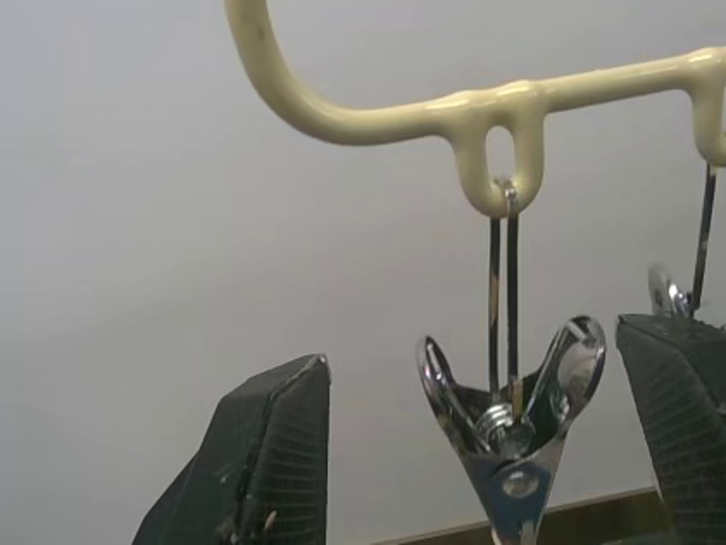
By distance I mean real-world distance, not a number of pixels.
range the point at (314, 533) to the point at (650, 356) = 2.1 inches
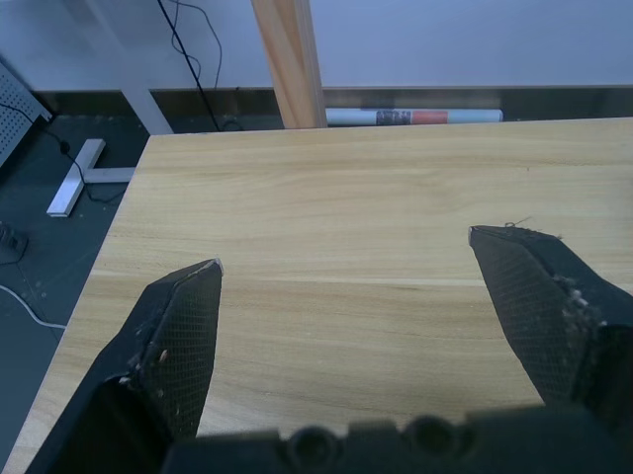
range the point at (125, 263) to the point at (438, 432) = 8.2 inches
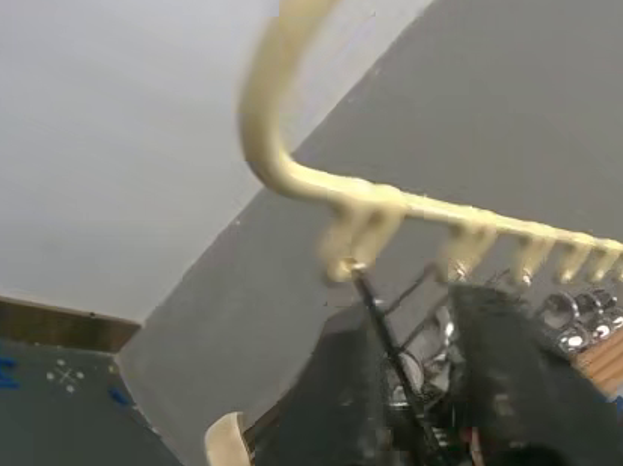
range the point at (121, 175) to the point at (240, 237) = 9.1 inches
